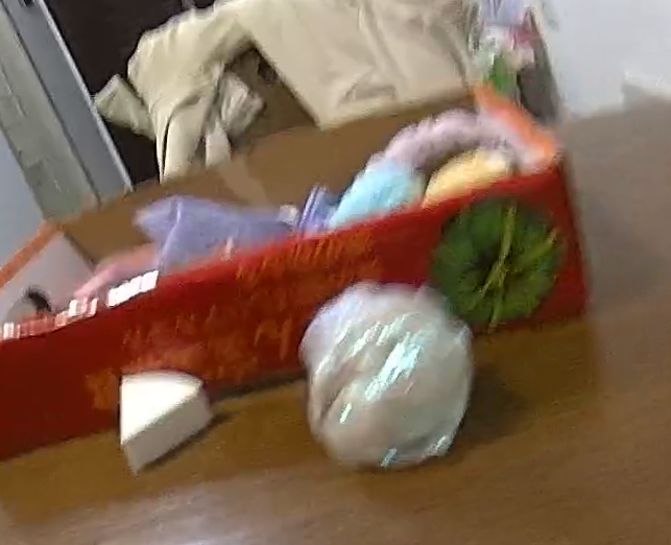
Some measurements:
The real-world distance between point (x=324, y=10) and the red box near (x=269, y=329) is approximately 35 inches.
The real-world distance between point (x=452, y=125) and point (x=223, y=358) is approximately 9 inches.
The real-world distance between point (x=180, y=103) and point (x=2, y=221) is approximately 88 inches.
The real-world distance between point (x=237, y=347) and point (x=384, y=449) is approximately 4 inches.
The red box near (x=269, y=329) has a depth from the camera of 13 inches.
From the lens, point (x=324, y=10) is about 44 inches away.
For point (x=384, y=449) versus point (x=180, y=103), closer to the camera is point (x=384, y=449).
